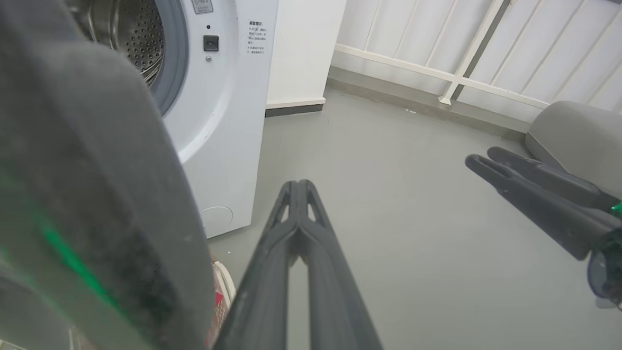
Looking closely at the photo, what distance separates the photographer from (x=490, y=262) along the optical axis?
82.5cm

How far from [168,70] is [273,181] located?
56.0 centimetres

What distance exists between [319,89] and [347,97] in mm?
377

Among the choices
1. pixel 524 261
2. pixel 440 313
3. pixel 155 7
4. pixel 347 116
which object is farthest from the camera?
pixel 347 116

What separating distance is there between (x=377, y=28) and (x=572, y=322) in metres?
1.715

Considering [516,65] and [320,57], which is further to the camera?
[516,65]

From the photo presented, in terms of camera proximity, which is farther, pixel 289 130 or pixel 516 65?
pixel 516 65

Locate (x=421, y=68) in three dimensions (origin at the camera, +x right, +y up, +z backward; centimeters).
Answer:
(74.7, 72.7, -176.2)

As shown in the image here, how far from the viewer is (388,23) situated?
1655mm

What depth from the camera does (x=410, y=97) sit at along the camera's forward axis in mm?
1761

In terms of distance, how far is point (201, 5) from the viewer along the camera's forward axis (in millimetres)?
342

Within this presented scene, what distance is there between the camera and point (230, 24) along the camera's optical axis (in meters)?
0.373

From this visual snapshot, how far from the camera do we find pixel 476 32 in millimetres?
1560

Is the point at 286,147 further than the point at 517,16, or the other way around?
the point at 517,16

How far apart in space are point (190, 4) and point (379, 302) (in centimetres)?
71.1

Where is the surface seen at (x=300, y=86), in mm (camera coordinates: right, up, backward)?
(-51, 427, -1240)

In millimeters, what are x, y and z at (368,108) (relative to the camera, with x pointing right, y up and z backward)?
(342, 404, -1577)

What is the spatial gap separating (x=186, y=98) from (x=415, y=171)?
98.8 cm

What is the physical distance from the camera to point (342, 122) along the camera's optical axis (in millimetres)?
1358

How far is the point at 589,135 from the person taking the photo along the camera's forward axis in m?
1.147

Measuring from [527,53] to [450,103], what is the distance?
502mm

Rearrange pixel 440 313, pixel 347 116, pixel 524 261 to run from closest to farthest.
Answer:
pixel 440 313, pixel 524 261, pixel 347 116

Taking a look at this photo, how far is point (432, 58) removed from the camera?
172.6cm
